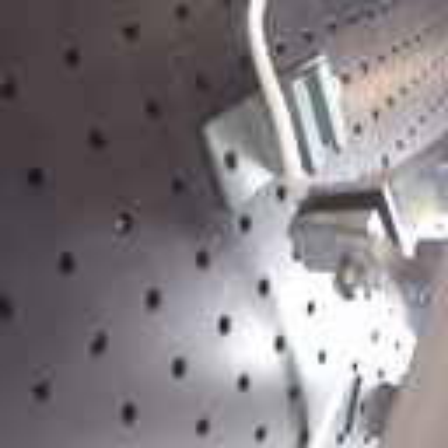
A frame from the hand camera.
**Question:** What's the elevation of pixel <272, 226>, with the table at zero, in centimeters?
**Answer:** 0.0 centimeters.

